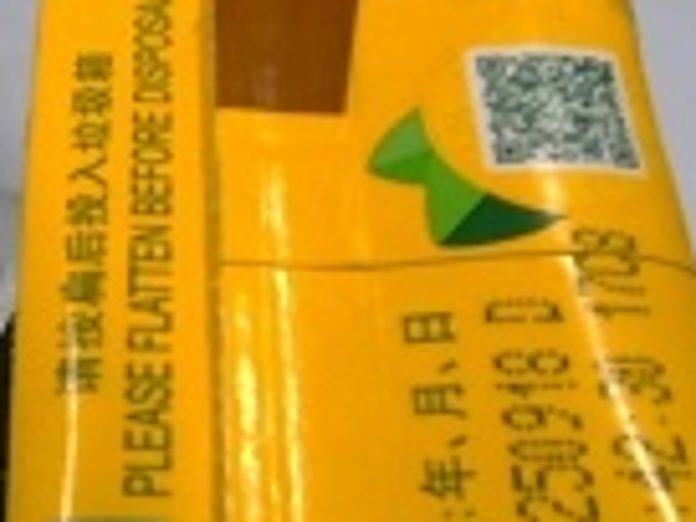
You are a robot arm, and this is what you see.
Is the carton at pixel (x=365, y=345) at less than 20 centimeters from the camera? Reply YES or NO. YES
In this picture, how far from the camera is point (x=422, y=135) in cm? about 8.3 centimeters
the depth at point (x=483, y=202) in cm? about 8.0 centimeters
